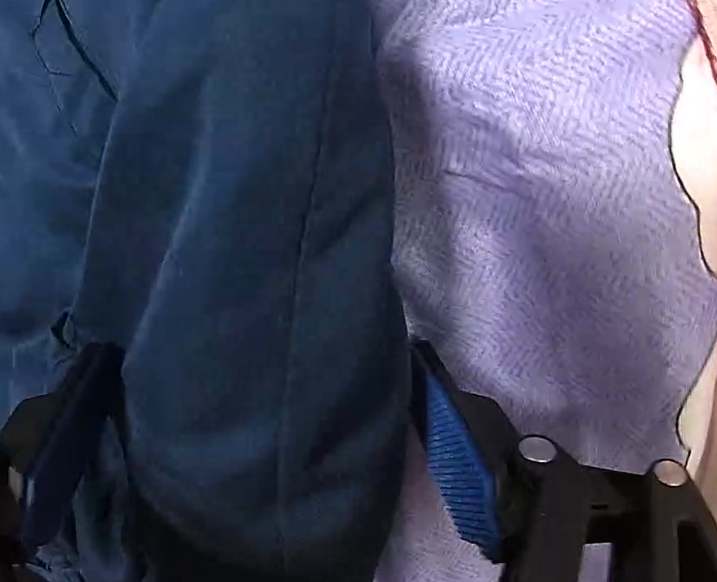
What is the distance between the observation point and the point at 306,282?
0.100 metres

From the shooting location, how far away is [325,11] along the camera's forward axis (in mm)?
87

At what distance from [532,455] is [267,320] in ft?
0.190

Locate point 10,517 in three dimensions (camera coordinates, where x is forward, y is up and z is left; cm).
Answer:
(5.8, -3.7, 5.0)

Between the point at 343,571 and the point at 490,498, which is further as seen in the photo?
the point at 343,571

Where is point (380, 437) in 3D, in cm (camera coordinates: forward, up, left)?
(11.2, -3.3, -0.6)

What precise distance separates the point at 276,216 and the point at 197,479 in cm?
6.2

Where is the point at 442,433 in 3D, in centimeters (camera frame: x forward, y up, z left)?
(10.2, -3.0, -1.8)

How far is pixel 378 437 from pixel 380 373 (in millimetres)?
15

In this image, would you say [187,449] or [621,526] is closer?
[621,526]

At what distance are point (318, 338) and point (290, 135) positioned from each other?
0.041 metres

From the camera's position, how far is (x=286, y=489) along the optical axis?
0.349 feet

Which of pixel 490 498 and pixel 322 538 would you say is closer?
pixel 490 498

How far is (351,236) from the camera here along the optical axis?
101mm

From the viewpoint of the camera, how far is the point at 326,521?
0.109 meters

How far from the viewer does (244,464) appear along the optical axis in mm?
104

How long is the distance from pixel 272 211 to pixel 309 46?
33 millimetres

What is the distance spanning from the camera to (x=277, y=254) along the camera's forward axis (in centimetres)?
9.8

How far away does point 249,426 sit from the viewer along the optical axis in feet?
0.337

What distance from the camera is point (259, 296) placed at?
99mm

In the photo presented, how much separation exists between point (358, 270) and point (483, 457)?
44mm
